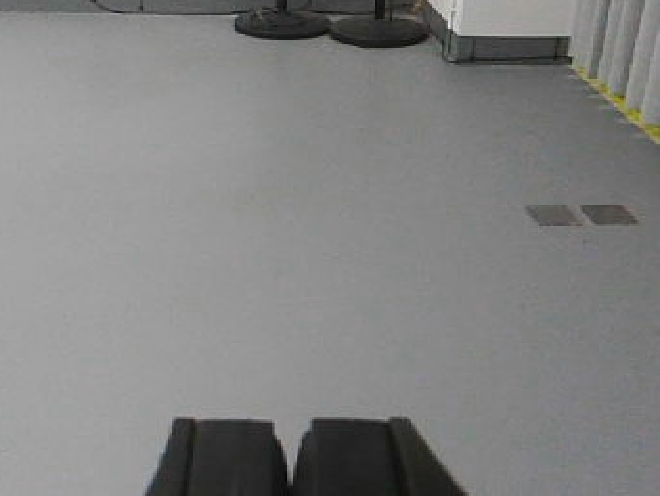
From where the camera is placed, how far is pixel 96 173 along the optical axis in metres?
2.502

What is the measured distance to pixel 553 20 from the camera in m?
3.445

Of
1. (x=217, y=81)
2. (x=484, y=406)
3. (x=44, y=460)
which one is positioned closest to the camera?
(x=44, y=460)

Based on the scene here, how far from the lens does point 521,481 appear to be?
1483mm

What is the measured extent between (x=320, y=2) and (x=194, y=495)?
4082mm

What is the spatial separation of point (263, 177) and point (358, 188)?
259 mm

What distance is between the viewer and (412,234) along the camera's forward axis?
223.8 centimetres

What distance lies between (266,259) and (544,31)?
183.1 cm

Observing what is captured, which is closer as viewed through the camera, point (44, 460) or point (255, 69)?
point (44, 460)

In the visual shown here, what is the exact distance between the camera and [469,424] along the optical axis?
1.609m

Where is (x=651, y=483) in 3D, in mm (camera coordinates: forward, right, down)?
(1492, 493, 362)

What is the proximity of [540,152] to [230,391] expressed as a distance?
1.423 meters

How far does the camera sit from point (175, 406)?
1580 mm

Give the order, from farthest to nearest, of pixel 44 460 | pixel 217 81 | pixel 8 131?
pixel 217 81, pixel 8 131, pixel 44 460

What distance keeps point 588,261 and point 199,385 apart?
0.951 m

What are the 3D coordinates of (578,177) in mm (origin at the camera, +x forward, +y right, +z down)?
(2569, 666, -190)

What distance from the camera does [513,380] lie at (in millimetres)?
1725

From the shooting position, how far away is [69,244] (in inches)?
83.94

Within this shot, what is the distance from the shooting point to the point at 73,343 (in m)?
1.773

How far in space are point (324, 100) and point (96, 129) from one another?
754 millimetres

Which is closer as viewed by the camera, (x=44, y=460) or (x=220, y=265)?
(x=44, y=460)

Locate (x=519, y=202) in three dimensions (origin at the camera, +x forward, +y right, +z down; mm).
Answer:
(2421, 480, -117)

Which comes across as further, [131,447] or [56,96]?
[56,96]
